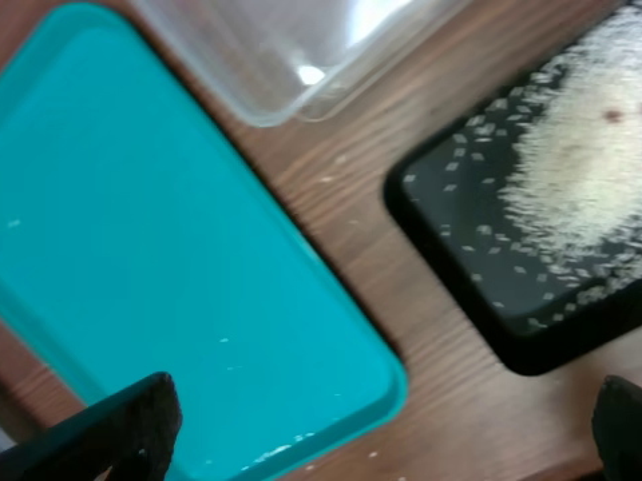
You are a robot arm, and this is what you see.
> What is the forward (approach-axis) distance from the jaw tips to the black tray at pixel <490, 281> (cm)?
22.2 cm.
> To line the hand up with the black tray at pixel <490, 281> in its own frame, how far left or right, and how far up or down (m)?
Move the gripper 0.081 m right and 0.099 m down.
